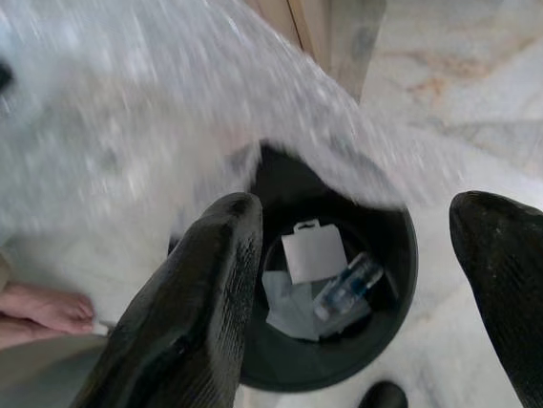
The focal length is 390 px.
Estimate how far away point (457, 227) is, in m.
0.10
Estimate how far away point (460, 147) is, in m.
0.73
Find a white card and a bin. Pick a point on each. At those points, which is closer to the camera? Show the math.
White card: pixel (306, 249), depth ≈ 68.2 cm
Bin: pixel (381, 338), depth ≈ 41.1 cm
Depths: 41.1 < 68.2
Closer to the camera: bin
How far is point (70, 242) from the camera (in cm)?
86.3
